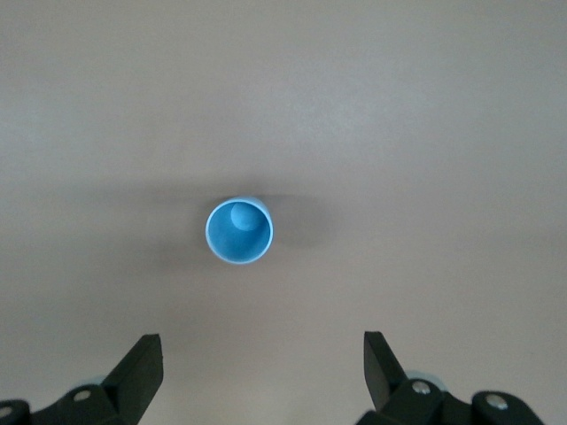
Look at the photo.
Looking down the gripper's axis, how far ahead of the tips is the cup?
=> 33.6 cm
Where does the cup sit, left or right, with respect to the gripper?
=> Left
